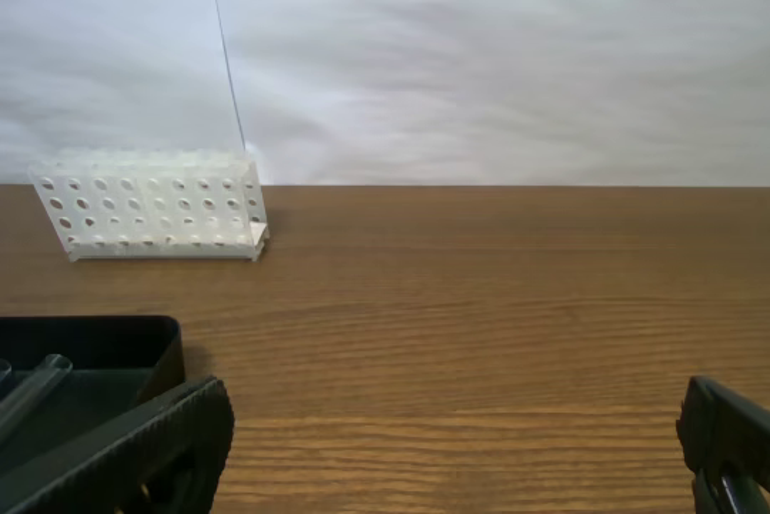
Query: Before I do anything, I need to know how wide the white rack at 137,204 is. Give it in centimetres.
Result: 10.1 centimetres
